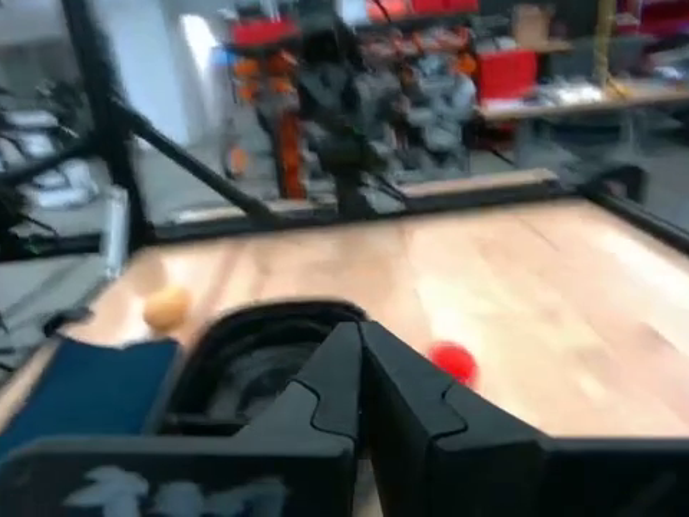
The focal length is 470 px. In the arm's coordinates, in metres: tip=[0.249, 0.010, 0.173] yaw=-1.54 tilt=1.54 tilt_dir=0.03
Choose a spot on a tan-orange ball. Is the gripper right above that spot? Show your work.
Tan-orange ball: at (167, 306)
Spot straight below the gripper: below the image
Offset right in the image: about -0.189 m
Offset up in the image: about 0.355 m
Image right, in the arm's axes = (cos(yaw), sin(yaw)) = (cos(-1.54), sin(-1.54)) = (0.031, -1.000)
Image up, in the arm's axes = (-sin(yaw), cos(yaw)) = (1.000, 0.031)
Move = offset right * image right + offset up * image up = -0.189 * (0.031, -1.000) + 0.355 * (1.000, 0.031) = (0.349, 0.200) m
Target = tip + move = (0.249, 0.010) + (0.349, 0.200) = (0.598, 0.210) m
Length of the move = sqrt(0.349^2 + 0.200^2) = 0.402 m
Lined up (within 0.02 m)? 0.402 >= 0.02, so no
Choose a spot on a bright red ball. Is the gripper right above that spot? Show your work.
Bright red ball: at (450, 356)
Spot straight below the gripper: below the image
Offset right in the image: about 0.075 m
Offset up in the image: about 0.209 m
Image right, in the arm's axes = (cos(yaw), sin(yaw)) = (cos(-1.54), sin(-1.54)) = (0.031, -1.000)
Image up, in the arm's axes = (-sin(yaw), cos(yaw)) = (1.000, 0.031)
Move = offset right * image right + offset up * image up = 0.075 * (0.031, -1.000) + 0.209 * (1.000, 0.031) = (0.211, -0.069) m
Target = tip + move = (0.249, 0.010) + (0.211, -0.069) = (0.460, -0.059) m
Length of the move = sqrt(0.211^2 + (-0.069)^2) = 0.222 m
Lined up (within 0.02 m)? 0.222 >= 0.02, so no
